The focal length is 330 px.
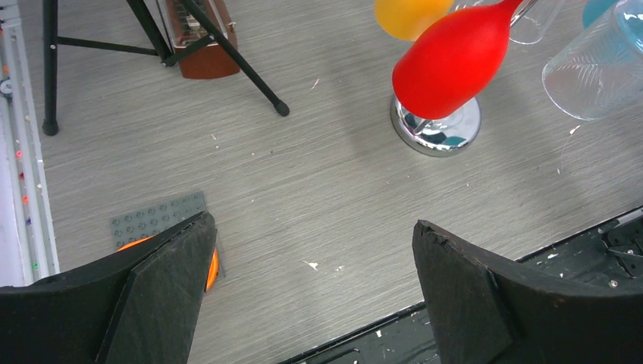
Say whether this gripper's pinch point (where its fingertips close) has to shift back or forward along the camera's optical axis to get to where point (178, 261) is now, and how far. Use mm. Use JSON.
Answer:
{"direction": "back", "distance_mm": 41}

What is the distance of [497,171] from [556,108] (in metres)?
0.18

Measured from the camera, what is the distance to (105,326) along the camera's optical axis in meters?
0.07

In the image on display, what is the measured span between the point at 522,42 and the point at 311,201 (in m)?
0.50

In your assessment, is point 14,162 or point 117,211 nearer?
point 117,211

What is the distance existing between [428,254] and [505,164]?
48.0cm

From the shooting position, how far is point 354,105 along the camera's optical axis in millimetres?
541

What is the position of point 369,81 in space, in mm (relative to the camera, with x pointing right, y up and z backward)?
(82, 172, -557)

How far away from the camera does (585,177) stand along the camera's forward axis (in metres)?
0.53

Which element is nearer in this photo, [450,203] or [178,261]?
[178,261]

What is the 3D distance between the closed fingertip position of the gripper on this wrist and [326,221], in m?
0.33

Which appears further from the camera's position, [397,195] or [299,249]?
[397,195]

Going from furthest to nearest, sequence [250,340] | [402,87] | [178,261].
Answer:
[250,340], [402,87], [178,261]

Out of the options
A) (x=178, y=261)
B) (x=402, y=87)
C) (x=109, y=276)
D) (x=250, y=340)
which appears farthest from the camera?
(x=250, y=340)

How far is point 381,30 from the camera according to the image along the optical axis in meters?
0.59

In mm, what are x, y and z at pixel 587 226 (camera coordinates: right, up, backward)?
(413, -68, -504)

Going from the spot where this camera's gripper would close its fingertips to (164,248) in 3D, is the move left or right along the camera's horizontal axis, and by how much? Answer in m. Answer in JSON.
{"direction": "left", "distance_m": 0.045}

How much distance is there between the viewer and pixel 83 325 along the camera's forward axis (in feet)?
0.21

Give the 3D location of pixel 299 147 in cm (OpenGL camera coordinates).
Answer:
(-3.5, 5.5, -51.2)

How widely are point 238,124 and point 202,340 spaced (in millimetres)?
313

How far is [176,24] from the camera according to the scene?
455mm

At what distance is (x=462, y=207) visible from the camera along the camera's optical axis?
0.50 m

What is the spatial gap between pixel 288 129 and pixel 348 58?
172mm

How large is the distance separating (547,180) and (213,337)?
1.818 feet

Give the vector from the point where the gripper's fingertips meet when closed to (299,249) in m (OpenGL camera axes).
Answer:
(-0.029, -0.077, -0.317)

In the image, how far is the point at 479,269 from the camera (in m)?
0.09

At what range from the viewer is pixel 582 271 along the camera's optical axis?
18.93 inches
